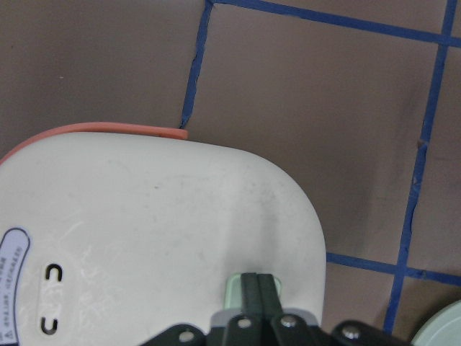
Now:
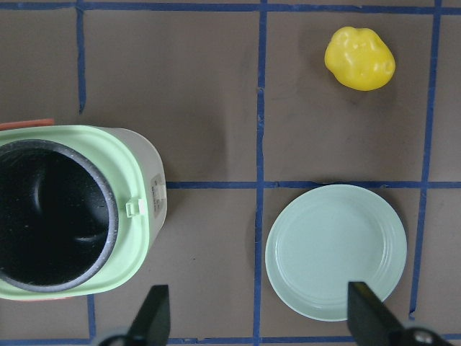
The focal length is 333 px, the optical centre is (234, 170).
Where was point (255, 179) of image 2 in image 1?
[395, 262]
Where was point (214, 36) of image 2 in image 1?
[375, 64]
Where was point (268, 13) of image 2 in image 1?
[449, 48]
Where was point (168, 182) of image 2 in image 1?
hidden
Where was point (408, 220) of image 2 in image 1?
out of view
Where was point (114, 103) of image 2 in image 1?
[227, 125]
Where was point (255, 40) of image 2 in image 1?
[427, 78]
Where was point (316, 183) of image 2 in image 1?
out of view
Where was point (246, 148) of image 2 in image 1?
[391, 216]
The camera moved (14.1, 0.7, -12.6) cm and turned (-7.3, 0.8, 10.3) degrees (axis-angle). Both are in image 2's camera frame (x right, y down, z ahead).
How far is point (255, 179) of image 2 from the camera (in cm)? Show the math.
Same point in image 1: (395, 262)
Lens distortion: small
Without the rotation = (395, 262) rotated by (7.3, -0.8, -10.3) degrees = (396, 189)
Disparity in x = 396 - 255 = 141 px
Pixels from centre = 396 - 234 = 162 px
Depth = (focal length × move right - pixels from centre × move ahead) / disparity = (333 × 14.1 - 162 × (-12.6)) / 141 = (4695.3 - (-2041.2)) / 141 = 6736.5 / 141 = 47.8 cm
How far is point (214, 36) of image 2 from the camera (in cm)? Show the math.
Same point in image 1: (375, 64)
Lens distortion: small
Without the rotation = (375, 64) rotated by (7.3, -0.8, -10.3) degrees = (351, -9)
Disparity in x = 351 - 214 = 137 px
Pixels from centre = 351 - 234 = 117 px
Depth = (focal length × move right - pixels from centre × move ahead) / disparity = (333 × 14.1 - 117 × (-12.6)) / 137 = (4695.3 - (-1474.2)) / 137 = 6169.5 / 137 = 45.0 cm
